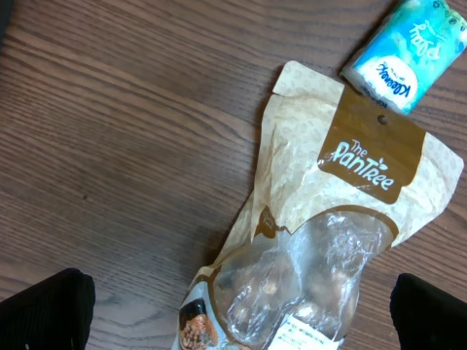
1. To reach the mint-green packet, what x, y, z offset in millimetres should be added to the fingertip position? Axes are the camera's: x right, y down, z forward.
[121, -123, 112]
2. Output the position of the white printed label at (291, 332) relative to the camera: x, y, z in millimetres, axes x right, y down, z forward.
[35, 107, 214]
